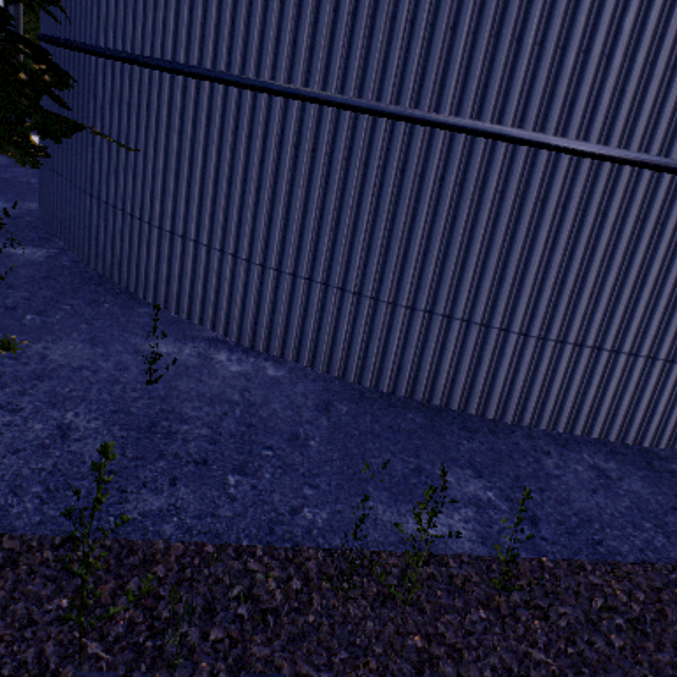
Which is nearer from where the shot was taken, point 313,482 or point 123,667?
point 123,667

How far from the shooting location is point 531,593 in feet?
12.6

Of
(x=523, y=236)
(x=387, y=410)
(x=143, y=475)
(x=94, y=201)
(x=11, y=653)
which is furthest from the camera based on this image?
(x=94, y=201)

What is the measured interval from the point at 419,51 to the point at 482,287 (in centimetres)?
225

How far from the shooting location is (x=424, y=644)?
3322 mm

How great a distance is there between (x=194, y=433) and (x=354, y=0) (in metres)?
4.03

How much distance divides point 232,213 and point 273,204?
54 cm

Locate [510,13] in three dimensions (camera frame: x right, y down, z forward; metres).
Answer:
(1.45, -2.74, 4.37)

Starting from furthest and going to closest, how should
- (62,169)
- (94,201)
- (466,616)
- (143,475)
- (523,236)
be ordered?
(62,169), (94,201), (523,236), (143,475), (466,616)

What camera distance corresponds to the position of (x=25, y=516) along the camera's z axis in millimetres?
3854

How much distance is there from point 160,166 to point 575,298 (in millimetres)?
4667

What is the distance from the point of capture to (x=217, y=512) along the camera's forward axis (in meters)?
4.15

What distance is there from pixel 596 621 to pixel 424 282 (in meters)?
2.99

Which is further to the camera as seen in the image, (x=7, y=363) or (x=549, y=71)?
(x=7, y=363)

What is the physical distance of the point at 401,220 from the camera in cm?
527

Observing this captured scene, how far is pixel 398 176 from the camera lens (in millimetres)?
5125

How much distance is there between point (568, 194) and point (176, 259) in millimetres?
4318

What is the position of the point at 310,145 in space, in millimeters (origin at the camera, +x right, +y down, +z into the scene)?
(-271, -1911, 5318)

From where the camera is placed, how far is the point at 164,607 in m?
3.30

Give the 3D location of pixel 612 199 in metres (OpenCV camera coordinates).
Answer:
(2.47, -1.26, 4.85)

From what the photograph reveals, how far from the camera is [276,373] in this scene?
5.99 meters

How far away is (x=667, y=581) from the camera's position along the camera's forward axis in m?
4.18

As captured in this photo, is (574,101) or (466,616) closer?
(466,616)
